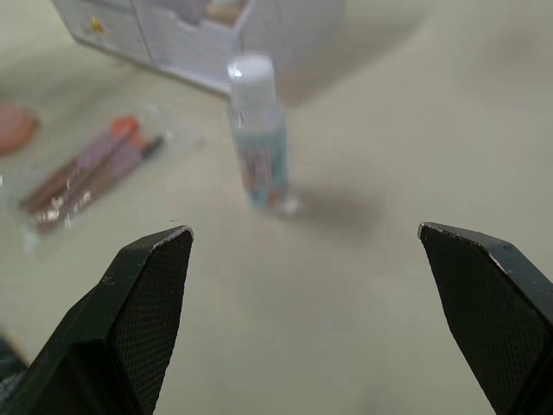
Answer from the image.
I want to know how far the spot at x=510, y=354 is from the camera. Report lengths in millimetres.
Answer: It's about 64 mm away.
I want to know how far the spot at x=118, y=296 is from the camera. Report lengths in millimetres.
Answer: It's about 62 mm away.
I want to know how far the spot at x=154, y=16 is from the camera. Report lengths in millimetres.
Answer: It's about 314 mm away.
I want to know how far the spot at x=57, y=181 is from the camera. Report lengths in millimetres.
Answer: It's about 273 mm away.
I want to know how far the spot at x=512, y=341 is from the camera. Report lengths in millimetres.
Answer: It's about 64 mm away.
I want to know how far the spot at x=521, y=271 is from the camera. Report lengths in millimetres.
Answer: It's about 66 mm away.
